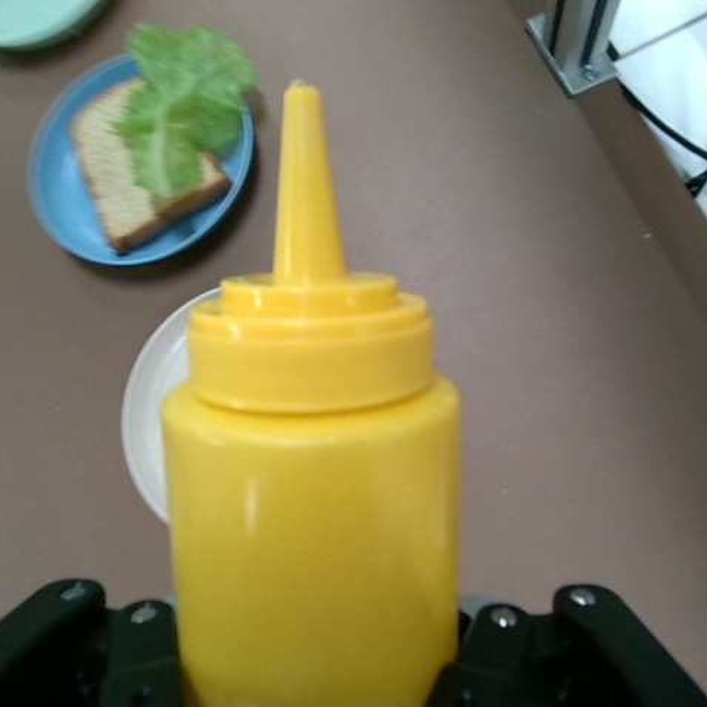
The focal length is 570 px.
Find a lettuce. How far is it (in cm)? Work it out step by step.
Pixel: (183, 111)
Endpoints: (128, 103), (241, 119)
Size in the image = sqrt((241 - 128)^2 + (119 - 103)^2) = 114 px
Real size: about 8.6 cm
Distance from the camera = focal length * real size / size in the image = 570 * 8.6 / 114 = 43.0 cm
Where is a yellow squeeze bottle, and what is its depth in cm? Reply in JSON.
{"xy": [311, 426], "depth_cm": 7.8}
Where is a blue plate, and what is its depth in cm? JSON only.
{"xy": [59, 192], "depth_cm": 47.7}
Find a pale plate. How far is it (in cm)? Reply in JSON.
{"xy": [161, 367], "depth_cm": 44.0}
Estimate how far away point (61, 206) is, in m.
0.47
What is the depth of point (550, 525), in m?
0.40
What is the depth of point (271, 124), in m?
0.48
